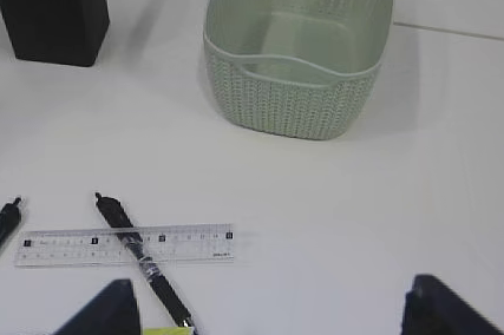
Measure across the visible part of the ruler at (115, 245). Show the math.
Real span ≈ 15.9 cm
Edge pixels: (17, 249), (233, 241)
Span in pixels = √((233 - 17)² + (249 - 241)²) = 216 px
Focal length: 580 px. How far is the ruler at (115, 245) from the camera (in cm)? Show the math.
Depth = focal length × real span / span in pixels = 580 × 15.9 / 216 = 42.7 cm
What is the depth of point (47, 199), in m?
0.462
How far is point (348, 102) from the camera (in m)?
0.470
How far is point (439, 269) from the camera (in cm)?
44.7
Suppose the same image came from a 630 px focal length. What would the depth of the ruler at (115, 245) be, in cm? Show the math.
Depth = focal length × real span / span in pixels = 630 × 15.9 / 216 = 46.4 cm
